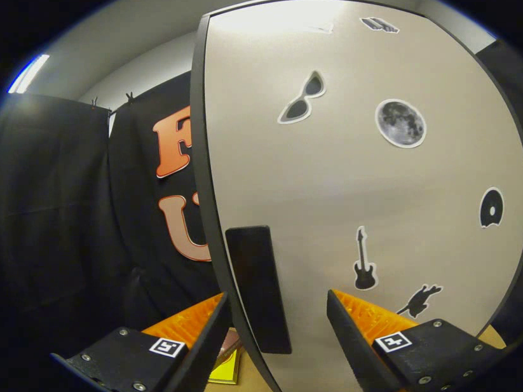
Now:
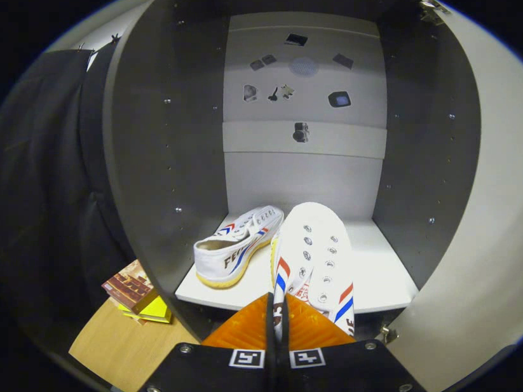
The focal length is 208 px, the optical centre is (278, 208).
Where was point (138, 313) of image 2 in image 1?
hidden
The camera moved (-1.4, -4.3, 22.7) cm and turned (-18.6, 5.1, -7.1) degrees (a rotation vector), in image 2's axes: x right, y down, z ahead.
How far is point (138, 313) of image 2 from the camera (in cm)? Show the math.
Match in image 1: hidden, so can't triangulate
Depth: about 37.5 cm
